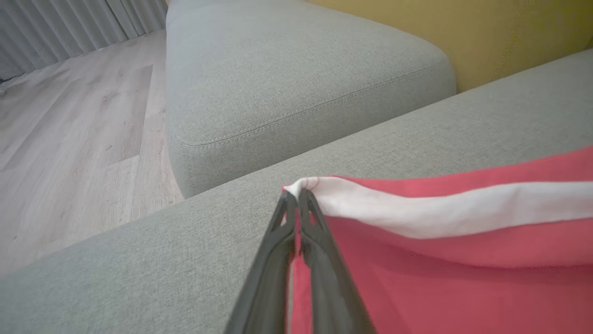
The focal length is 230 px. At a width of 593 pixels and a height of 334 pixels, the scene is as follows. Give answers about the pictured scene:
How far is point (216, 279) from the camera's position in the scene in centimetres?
14.3

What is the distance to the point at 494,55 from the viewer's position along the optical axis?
1.320ft

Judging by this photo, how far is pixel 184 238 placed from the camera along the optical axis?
0.569ft

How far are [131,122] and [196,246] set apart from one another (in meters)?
1.263

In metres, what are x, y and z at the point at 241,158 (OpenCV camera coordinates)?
(-0.080, -0.027, 0.332)

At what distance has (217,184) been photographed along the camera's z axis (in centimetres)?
33.8

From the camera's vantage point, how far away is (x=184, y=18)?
895 mm

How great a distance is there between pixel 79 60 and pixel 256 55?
307.3cm

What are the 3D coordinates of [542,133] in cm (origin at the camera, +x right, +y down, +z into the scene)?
(20.9, -3.7, 18.1)

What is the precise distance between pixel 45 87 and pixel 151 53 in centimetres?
94.0

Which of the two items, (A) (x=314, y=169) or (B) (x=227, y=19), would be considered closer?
(A) (x=314, y=169)

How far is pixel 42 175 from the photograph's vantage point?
0.921 metres

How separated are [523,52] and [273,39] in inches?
18.71

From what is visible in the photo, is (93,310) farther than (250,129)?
No

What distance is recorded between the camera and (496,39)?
15.19 inches

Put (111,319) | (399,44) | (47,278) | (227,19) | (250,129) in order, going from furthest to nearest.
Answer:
(227,19) → (399,44) → (250,129) → (47,278) → (111,319)

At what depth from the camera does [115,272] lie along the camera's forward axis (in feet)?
0.533

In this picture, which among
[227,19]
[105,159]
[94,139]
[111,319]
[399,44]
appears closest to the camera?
[111,319]

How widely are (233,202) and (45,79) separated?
3.127 metres

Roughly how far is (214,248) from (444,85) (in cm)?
47.0

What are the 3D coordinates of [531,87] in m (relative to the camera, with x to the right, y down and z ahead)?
(0.263, -0.099, 0.239)

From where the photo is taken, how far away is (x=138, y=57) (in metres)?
1.956
